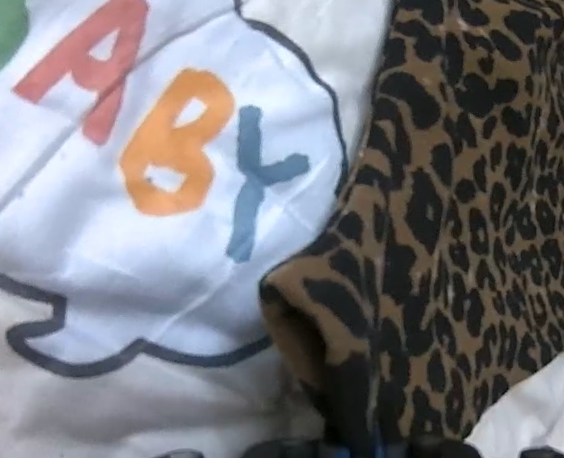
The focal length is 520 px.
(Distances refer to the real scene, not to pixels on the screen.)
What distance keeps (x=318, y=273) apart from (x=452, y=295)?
11.3 cm

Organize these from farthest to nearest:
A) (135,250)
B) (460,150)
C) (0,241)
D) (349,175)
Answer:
(460,150) > (349,175) > (135,250) > (0,241)

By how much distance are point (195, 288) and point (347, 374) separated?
49mm

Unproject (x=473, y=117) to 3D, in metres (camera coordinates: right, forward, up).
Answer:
(0.088, 0.231, 0.055)

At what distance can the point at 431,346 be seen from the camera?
0.648ft

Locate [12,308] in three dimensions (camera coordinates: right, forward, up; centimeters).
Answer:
(-6.6, 11.2, -1.7)

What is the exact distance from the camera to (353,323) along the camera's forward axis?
0.407 ft

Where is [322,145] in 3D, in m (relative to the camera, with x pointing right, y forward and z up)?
(0.013, 0.178, 0.029)

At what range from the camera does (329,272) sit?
0.423 feet

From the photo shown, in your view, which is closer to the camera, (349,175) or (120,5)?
(120,5)

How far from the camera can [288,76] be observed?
0.556 ft

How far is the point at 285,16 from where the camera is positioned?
172 millimetres

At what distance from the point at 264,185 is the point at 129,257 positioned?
2.02 inches

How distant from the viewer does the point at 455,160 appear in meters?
0.222

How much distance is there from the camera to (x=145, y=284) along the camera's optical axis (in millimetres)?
133

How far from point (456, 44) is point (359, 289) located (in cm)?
14.5

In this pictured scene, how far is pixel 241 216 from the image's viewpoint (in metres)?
0.155

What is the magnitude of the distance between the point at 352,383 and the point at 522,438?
254 millimetres

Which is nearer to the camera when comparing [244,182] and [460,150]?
[244,182]

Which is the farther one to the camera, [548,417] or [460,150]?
[548,417]

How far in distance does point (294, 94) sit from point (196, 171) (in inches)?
1.86

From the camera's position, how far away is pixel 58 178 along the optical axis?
0.119 meters

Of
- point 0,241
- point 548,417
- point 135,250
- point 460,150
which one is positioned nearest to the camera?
point 0,241
